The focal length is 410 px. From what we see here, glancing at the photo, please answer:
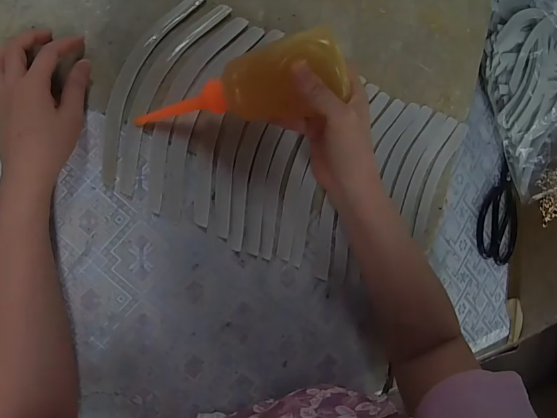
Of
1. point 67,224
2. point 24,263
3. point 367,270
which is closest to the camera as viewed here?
point 24,263

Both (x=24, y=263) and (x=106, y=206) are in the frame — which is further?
(x=106, y=206)

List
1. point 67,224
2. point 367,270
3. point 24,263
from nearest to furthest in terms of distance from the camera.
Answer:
point 24,263
point 67,224
point 367,270

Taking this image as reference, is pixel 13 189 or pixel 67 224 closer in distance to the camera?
pixel 13 189

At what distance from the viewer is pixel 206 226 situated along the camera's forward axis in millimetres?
375

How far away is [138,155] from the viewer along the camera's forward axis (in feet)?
1.151

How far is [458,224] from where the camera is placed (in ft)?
1.724

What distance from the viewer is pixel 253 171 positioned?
0.392 meters

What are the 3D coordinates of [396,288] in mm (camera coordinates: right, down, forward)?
(122, 77, 395)

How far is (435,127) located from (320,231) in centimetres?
20.5

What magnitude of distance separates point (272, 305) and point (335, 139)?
0.175 meters

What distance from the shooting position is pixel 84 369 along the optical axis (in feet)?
1.088

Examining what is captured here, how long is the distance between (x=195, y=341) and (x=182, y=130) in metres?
0.200

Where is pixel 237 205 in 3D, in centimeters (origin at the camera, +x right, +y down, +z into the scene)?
(-3.9, -0.3, 38.6)

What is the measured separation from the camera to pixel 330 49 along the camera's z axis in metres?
0.312

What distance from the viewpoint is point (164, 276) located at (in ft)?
1.194

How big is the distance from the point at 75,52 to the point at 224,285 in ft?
0.861

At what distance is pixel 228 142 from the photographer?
15.13 inches

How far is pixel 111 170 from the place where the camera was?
342 mm

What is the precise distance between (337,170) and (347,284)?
6.14 inches

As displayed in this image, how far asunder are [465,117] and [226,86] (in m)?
0.357

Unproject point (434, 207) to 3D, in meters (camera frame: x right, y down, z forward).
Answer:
(0.201, 0.001, 0.490)
